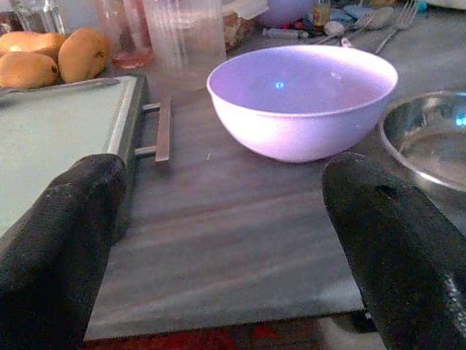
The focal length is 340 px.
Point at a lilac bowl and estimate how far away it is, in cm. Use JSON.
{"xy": [301, 98], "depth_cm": 30.6}
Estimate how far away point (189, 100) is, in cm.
39.7
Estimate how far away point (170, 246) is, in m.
0.220
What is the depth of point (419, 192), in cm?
7.5
